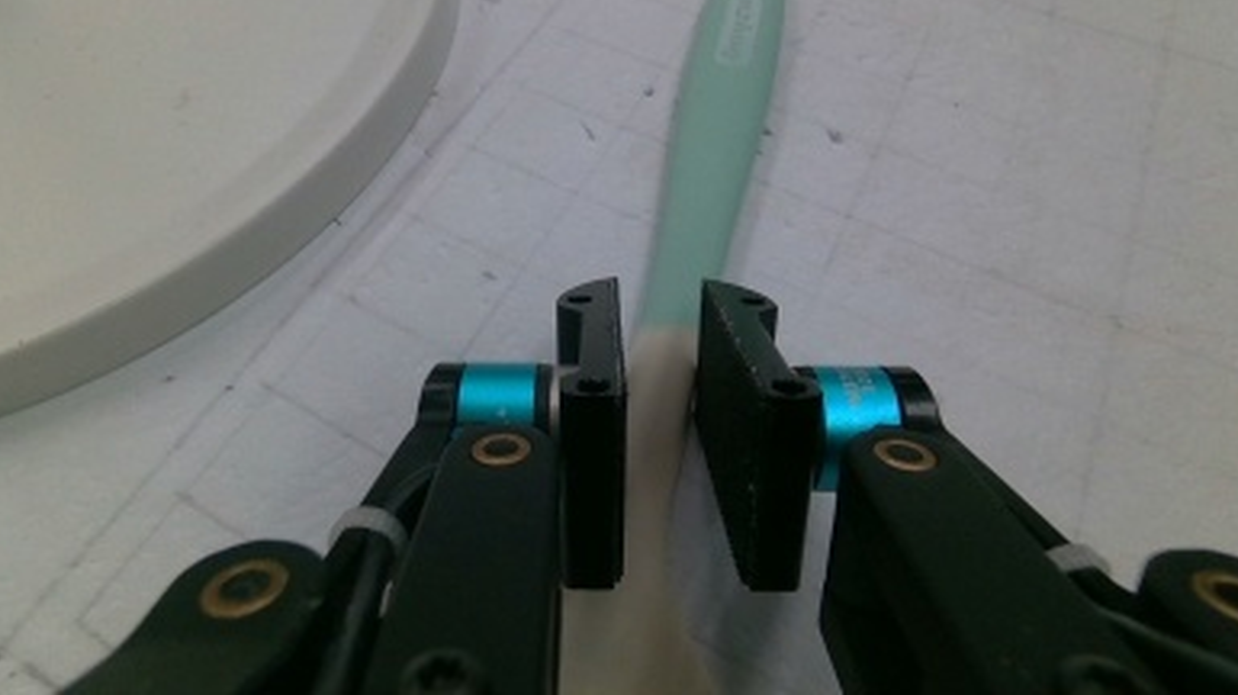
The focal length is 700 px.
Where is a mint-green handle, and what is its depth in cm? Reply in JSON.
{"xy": [734, 43], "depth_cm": 14.8}
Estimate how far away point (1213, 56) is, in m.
0.155
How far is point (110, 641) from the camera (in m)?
0.094
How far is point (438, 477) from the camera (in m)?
0.065
